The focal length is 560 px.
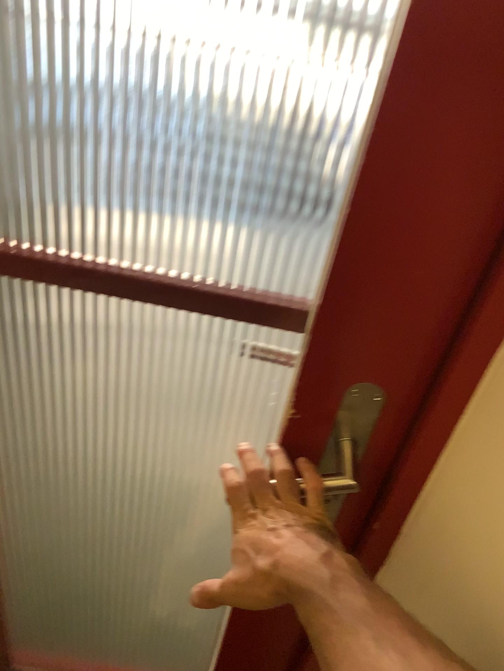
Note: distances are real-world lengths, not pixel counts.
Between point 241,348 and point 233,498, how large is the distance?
836 mm

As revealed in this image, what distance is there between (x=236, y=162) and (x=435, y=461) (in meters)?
0.81

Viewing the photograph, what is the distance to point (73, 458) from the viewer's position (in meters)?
1.74

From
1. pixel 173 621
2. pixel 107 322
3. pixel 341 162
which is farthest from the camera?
pixel 107 322

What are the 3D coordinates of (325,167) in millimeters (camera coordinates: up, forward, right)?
(307, 1037, 134)

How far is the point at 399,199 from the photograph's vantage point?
0.42m

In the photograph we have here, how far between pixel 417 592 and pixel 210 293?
0.34 m

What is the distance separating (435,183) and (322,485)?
29 centimetres

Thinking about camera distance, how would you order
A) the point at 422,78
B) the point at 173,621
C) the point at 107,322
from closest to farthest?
the point at 422,78
the point at 173,621
the point at 107,322

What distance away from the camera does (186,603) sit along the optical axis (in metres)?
1.31

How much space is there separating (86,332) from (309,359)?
187 centimetres

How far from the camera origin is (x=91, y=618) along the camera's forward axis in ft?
4.50

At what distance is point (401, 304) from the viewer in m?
0.47

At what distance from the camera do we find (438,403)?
0.49 m

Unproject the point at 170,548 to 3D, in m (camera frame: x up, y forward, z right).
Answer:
(-0.56, 1.48, -0.22)

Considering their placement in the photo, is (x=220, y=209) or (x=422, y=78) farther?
(x=220, y=209)

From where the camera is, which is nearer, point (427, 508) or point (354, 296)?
point (354, 296)

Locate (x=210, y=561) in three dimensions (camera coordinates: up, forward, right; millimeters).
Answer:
(-484, 1195, -92)

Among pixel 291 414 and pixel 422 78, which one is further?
pixel 291 414

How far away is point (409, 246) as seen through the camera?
442mm

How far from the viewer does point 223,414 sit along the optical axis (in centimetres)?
198

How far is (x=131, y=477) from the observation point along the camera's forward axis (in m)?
1.73

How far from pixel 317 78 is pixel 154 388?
4.42 ft
